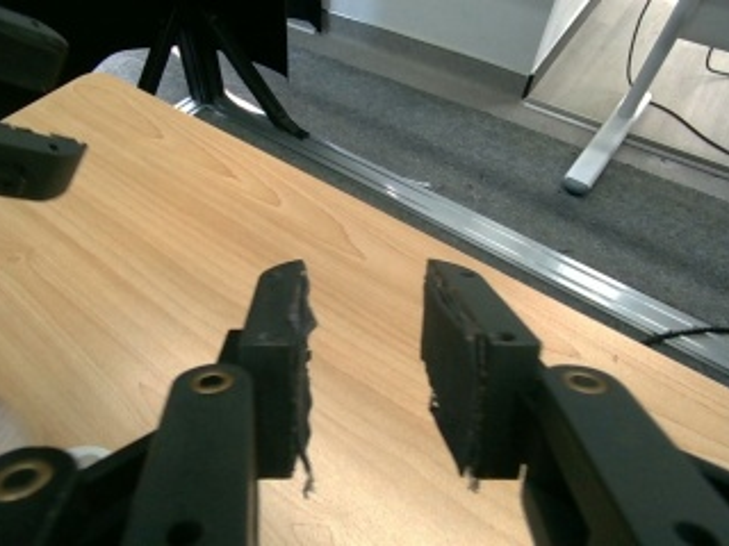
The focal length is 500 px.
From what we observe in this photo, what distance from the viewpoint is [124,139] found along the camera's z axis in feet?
1.42

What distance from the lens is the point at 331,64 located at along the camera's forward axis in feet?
5.33

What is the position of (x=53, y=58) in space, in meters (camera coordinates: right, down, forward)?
(-0.123, -0.085, 0.185)

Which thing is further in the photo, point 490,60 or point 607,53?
point 607,53

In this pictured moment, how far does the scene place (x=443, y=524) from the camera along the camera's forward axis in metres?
0.26

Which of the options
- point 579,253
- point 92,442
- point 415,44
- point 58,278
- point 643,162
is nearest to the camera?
point 92,442

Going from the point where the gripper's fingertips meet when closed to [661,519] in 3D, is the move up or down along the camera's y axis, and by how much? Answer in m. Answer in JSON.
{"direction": "down", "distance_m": 0.019}

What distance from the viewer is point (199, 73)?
4.609 ft

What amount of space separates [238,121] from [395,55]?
1.885ft

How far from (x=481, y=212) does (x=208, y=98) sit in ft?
2.90

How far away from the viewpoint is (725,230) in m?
1.27

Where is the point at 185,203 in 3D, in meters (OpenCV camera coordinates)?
(-0.145, -0.056, 0.390)

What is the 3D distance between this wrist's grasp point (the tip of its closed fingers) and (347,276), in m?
0.24

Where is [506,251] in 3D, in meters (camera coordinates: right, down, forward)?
(0.328, -0.051, 1.184)

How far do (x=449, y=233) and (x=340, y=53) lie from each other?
2.729 ft

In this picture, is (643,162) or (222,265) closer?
(222,265)

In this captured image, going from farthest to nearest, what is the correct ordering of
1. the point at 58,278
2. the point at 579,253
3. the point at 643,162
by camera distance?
the point at 643,162 → the point at 579,253 → the point at 58,278

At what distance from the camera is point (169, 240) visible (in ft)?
1.20

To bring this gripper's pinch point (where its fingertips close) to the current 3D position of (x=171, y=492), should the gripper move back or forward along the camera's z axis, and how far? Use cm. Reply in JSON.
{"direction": "back", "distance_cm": 6.0}

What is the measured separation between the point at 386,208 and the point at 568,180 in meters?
0.47

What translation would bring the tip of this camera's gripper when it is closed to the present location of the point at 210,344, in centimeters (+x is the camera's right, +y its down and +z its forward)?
(-10.0, 4.1, 20.4)

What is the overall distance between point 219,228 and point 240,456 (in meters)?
0.34

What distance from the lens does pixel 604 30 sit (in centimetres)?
177.9

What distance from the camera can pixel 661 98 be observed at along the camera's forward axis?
1.58 metres

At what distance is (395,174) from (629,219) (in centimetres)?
58.9

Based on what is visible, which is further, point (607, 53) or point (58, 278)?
point (607, 53)

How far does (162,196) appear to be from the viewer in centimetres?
39.4
